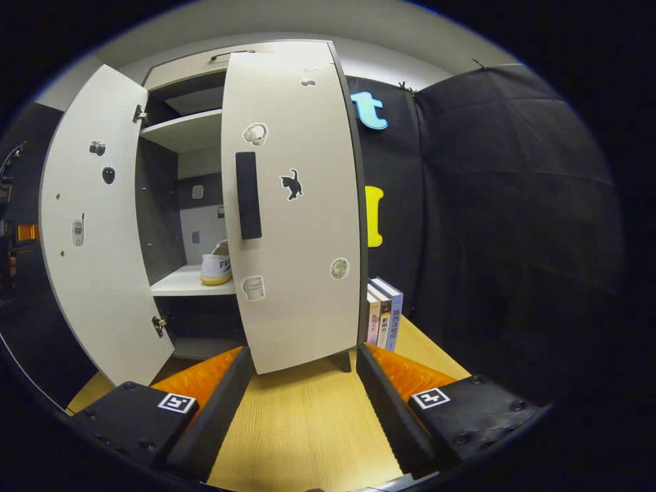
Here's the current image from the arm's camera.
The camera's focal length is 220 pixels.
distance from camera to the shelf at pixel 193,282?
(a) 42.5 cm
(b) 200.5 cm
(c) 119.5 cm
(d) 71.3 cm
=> a
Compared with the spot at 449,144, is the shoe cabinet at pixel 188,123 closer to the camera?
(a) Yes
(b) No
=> a
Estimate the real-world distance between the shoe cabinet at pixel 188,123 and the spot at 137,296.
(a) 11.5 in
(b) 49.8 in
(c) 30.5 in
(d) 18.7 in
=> d
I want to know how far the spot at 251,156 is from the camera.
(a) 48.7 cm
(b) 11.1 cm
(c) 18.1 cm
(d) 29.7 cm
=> d
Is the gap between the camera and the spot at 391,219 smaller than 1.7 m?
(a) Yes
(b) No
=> a
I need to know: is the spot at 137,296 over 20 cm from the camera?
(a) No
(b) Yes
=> b
